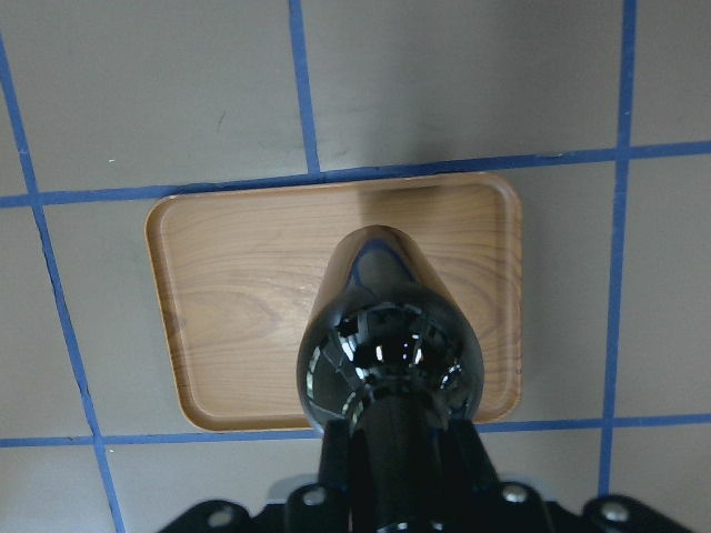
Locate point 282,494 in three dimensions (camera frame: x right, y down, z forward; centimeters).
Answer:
(-7.7, 22.8, 51.0)

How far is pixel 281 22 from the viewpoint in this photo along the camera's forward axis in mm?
388

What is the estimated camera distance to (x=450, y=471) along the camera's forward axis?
13.5 centimetres

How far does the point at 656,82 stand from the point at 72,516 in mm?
675

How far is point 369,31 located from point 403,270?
0.237 metres

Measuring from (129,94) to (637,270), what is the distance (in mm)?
437

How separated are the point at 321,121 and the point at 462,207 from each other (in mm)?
132

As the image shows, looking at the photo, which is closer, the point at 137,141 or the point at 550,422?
the point at 137,141

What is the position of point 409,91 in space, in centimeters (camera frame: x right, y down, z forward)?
(3.8, -13.4, 39.6)

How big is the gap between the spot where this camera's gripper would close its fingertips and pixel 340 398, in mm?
31

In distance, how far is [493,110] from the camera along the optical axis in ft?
1.299

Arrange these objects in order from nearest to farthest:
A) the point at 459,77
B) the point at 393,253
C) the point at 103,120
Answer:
the point at 393,253, the point at 459,77, the point at 103,120

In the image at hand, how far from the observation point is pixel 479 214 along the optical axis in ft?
1.368

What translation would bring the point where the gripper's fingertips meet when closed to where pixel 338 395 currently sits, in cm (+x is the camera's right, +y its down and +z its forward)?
(-2.0, -1.2, 2.2)

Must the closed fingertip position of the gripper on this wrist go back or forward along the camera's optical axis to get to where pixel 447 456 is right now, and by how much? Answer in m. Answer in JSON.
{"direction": "back", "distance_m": 0.019}

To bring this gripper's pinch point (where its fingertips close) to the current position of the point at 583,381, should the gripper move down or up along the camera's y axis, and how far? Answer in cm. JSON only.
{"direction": "down", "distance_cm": 4.4}

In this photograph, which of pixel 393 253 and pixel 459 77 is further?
pixel 459 77

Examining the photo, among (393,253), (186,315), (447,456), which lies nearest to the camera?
(447,456)

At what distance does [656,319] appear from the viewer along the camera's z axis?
43.5 cm

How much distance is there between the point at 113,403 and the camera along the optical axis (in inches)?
19.36

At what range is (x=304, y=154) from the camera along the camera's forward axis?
1.360ft

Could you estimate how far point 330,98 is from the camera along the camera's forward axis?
401 mm

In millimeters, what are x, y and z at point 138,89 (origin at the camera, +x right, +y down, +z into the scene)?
(-177, -140, 408)

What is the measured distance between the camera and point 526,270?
43.0 centimetres

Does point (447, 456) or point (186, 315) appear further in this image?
point (186, 315)

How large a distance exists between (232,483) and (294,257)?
0.806ft

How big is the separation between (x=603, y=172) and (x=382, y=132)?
0.580 ft
